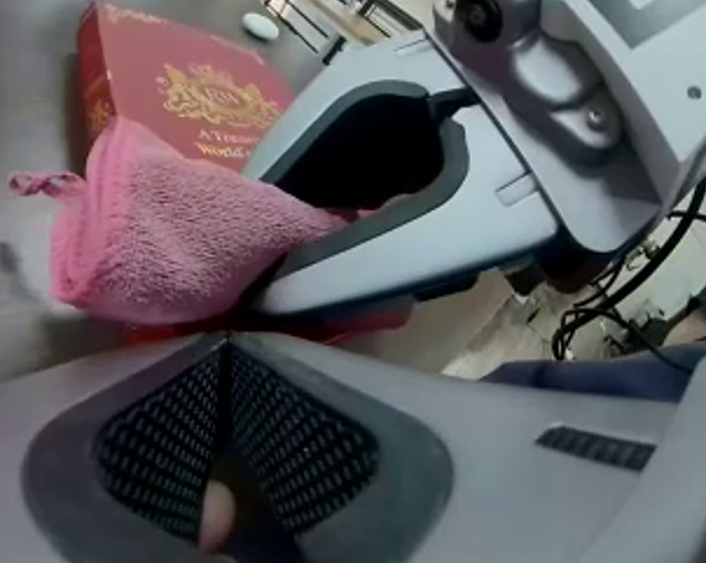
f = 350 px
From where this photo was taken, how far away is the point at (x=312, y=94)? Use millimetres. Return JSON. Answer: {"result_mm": 133}
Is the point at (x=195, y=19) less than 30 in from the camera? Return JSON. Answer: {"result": true}
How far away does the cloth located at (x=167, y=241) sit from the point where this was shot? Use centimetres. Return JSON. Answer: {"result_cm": 9}
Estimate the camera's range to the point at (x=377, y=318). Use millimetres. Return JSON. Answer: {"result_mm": 171}
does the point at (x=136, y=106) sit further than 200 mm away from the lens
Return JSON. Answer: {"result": false}
